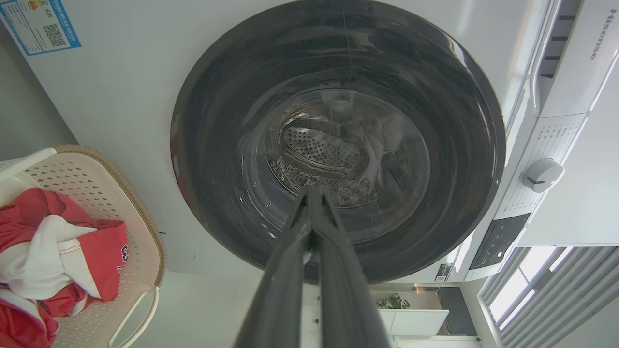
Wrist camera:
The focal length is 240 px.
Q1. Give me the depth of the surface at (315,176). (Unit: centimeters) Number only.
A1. 42.1

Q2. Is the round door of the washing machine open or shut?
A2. Shut

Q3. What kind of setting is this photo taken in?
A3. It looks like an indoor laundry area, right in front of a white washing machine.

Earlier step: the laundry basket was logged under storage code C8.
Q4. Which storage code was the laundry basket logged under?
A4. The laundry basket was logged under storage code C8.

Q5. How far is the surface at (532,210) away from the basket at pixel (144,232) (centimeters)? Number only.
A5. 69.4

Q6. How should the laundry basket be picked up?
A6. Grip it by its handles and keep it level.

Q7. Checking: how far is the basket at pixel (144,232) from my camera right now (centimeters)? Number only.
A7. 40.3

